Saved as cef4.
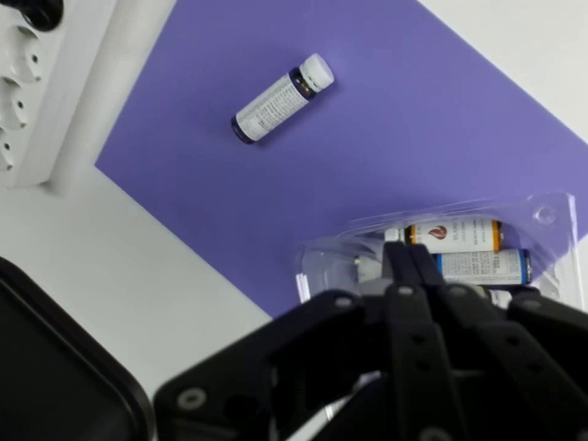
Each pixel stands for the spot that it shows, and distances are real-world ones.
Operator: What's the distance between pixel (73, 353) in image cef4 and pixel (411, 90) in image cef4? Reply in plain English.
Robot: As the crow flies, pixel (73, 353) in image cef4 to pixel (411, 90) in image cef4 is 415 mm.
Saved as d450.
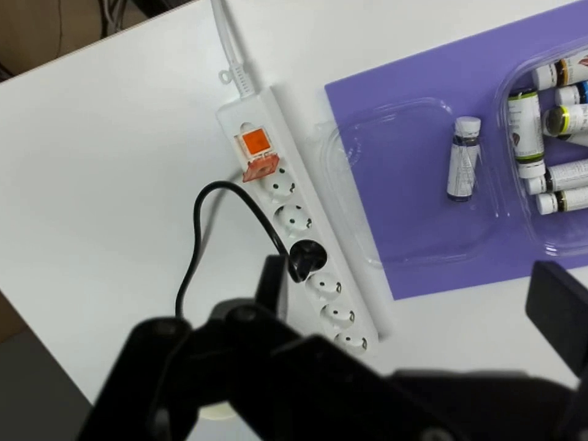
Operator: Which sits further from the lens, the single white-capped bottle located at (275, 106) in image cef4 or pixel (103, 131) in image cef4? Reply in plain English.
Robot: Checking pixel (103, 131) in image cef4 against the single white-capped bottle located at (275, 106) in image cef4, the farther from the camera turns out to be pixel (103, 131) in image cef4.
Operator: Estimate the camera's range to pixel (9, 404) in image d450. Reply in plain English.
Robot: Along the camera's viewing axis, pixel (9, 404) in image d450 is 1168 mm out.
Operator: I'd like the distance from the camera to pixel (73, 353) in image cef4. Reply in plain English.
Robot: In camera coordinates, pixel (73, 353) in image cef4 has a depth of 475 mm.
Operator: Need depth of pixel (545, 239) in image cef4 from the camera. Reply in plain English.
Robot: The picture puts pixel (545, 239) in image cef4 at a depth of 294 mm.
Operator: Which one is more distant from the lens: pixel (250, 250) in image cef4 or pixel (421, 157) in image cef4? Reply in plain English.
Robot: Of pixel (250, 250) in image cef4 and pixel (421, 157) in image cef4, the one with the larger depth is pixel (250, 250) in image cef4.
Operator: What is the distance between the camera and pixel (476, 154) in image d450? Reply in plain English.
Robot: Seen from the camera, pixel (476, 154) in image d450 lies at a depth of 406 mm.
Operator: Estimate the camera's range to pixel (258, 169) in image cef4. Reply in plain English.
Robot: Pixel (258, 169) in image cef4 has a depth from the camera of 358 mm.
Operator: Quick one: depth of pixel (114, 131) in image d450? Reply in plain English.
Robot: Pixel (114, 131) in image d450 appears at a camera distance of 492 mm.
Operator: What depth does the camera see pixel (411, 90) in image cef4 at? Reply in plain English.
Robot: Pixel (411, 90) in image cef4 appears at a camera distance of 302 mm.
